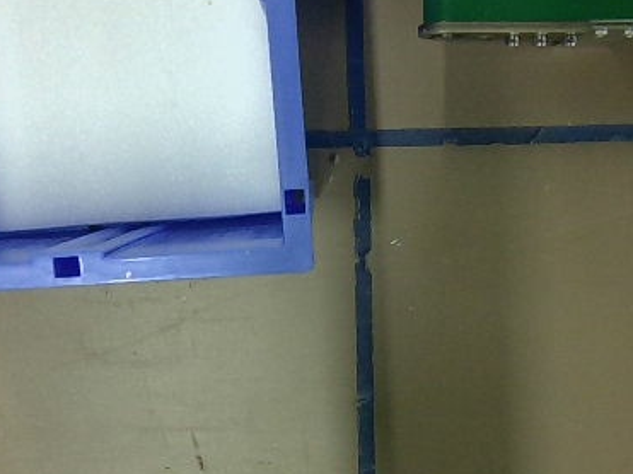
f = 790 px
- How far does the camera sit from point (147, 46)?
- 43.8 cm
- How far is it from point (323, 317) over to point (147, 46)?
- 17.9 cm
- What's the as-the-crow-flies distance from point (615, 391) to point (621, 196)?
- 12.0 cm
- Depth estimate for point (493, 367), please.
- 47.3 cm
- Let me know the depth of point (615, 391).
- 47.3 cm
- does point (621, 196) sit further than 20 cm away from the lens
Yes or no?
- Yes
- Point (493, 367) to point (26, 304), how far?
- 28.2 cm
